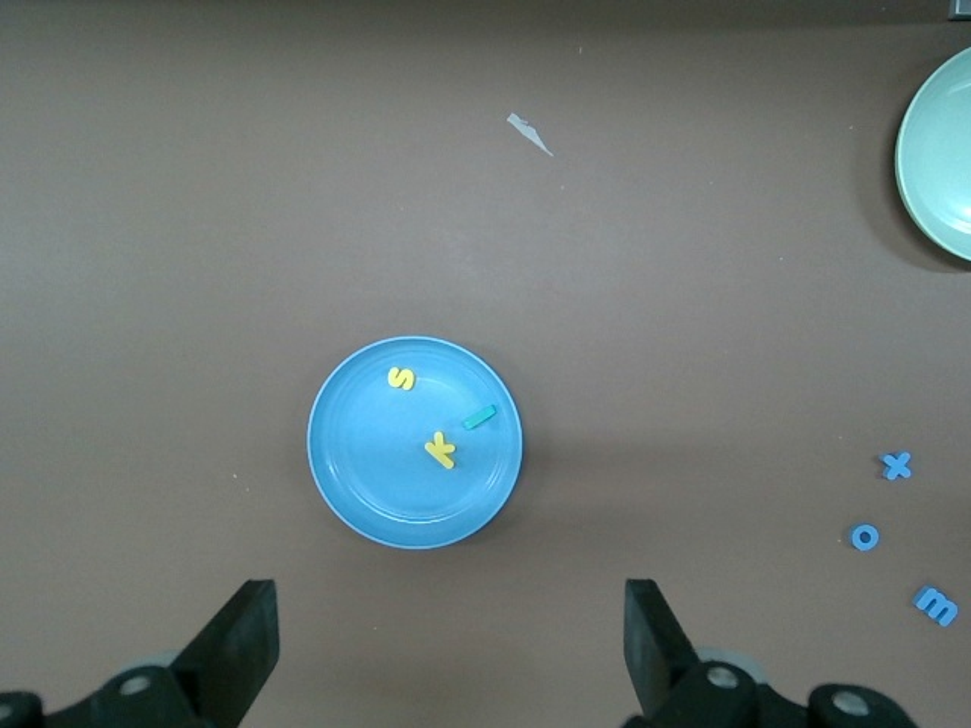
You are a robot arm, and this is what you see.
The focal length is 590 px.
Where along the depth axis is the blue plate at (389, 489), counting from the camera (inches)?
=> approx. 22.0 in
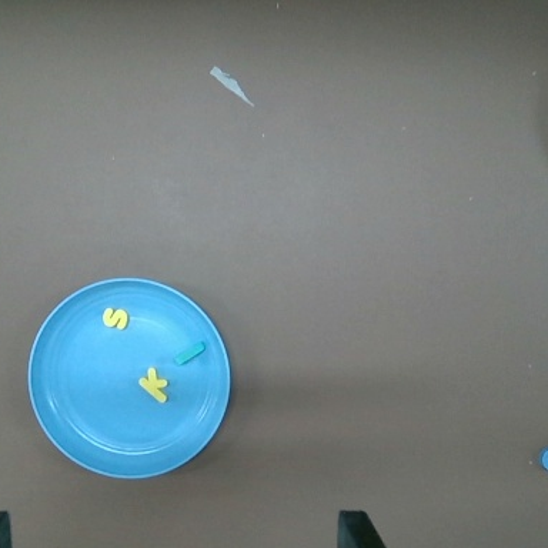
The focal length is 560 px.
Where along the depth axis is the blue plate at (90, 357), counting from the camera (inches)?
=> approx. 21.9 in
